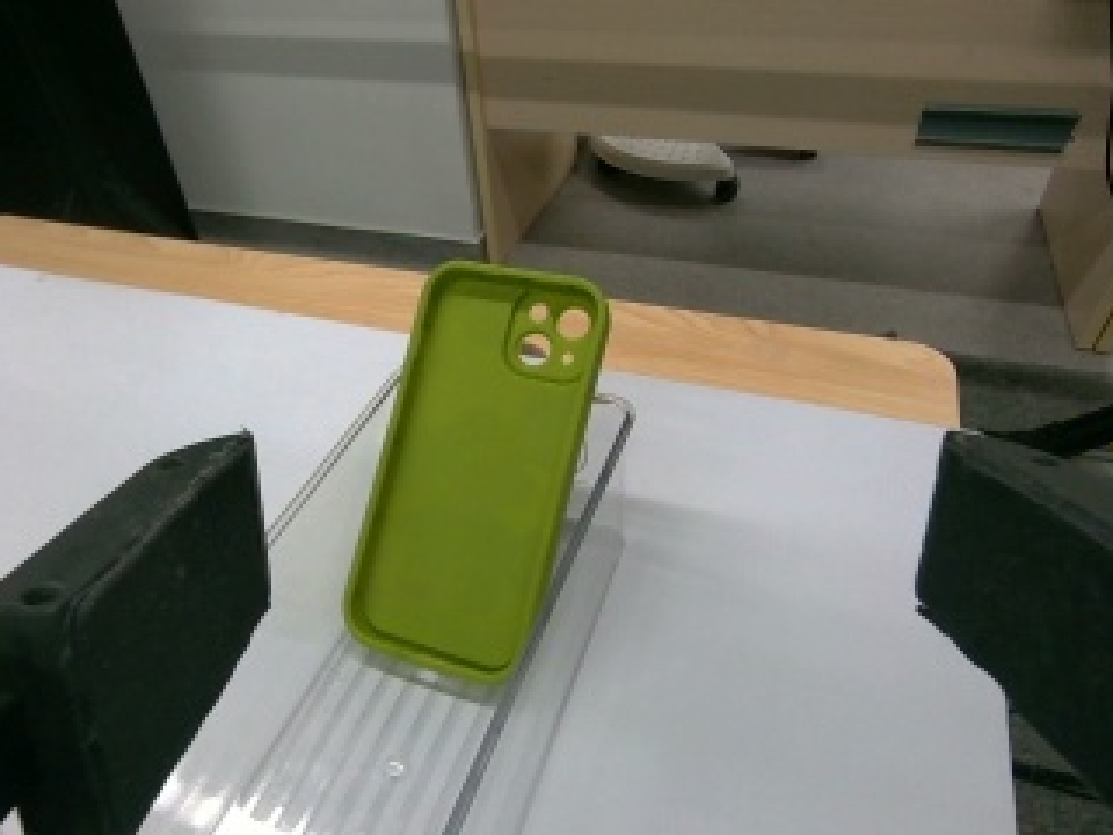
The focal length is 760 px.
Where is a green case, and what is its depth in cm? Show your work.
Position in the image: (474, 478)
Endpoints: (426, 667), (527, 273)
Size in pixels = √((527 − 426)² + (667 − 273)²) = 407 px
True size ≈ 15.4 cm
Distance from the camera = focal length × true size / size in pixels = 760 × 15.4 / 407 = 28.8 cm
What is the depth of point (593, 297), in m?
0.286
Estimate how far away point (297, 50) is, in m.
1.496
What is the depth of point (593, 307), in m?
0.288
